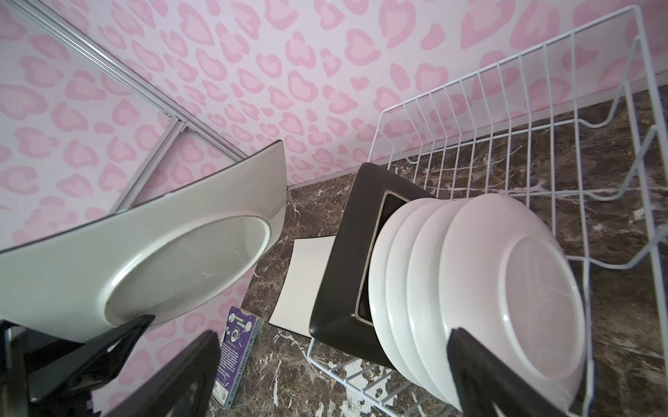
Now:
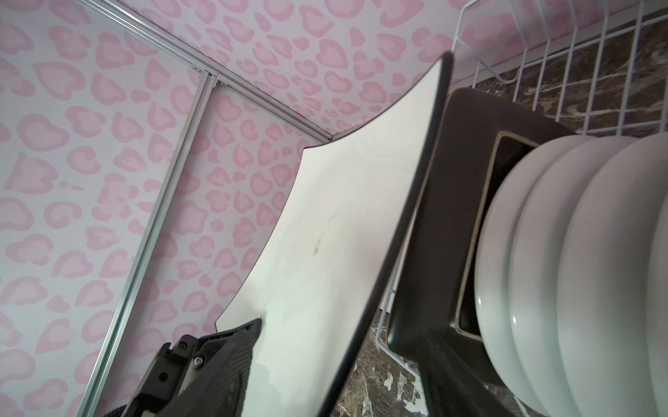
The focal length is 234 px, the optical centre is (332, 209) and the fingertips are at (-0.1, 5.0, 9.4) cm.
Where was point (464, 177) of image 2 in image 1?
[365, 216]
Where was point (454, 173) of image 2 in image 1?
[359, 214]
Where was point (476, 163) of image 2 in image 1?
[372, 208]
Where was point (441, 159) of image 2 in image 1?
[352, 204]
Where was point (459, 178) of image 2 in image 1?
[361, 216]
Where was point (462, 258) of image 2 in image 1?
[362, 267]
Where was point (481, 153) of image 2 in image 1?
[375, 202]
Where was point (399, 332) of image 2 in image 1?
[319, 326]
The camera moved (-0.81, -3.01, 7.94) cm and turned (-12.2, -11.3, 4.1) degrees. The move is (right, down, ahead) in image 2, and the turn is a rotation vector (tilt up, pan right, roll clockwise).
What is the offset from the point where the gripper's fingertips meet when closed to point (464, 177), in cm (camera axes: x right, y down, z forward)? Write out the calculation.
In image 1: (365, 216)
Lens distortion: small
With the camera's turn undone = (365, 216) rotated by (12.2, 11.3, -4.1) degrees = (414, 160)
Parallax in x = 414 - 464 = -50 px
Pixels from centre = 414 - 332 = 82 px
Depth = (focal length * move right - pixels from centre * move ahead) / parallax = (234 * (-0.81) - 82 * 7.94) / (-50) = (-189.54 - 651.08) / (-50) = -840.62 / (-50) = 16.8 cm
Right of the camera: about 9.6 cm
Down from the camera: about -2.1 cm
Offset = (right, down, depth) - fingertips = (9.6, -2.1, 16.8) - (-0.1, 5.0, 9.4) = (9.7, -7.1, 7.4) cm
Would closing now pinch that exact spot? no
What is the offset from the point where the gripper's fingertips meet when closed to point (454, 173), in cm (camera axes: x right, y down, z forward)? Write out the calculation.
In image 1: (359, 214)
Lens distortion: small
With the camera's turn undone = (359, 214) rotated by (12.2, 11.3, -4.1) degrees = (407, 159)
Parallax in x = 407 - 454 = -47 px
Pixels from centre = 407 - 332 = 75 px
Depth = (focal length * move right - pixels from centre * move ahead) / parallax = (234 * (-0.81) - 75 * 7.94) / (-47) = (-189.54 - 595.5) / (-47) = -785.04 / (-47) = 16.7 cm
Right of the camera: about 8.7 cm
Down from the camera: about -2.4 cm
Offset = (right, down, depth) - fingertips = (8.7, -2.4, 16.7) - (-0.1, 5.0, 9.4) = (8.8, -7.4, 7.3) cm
Would closing now pinch that exact spot? no
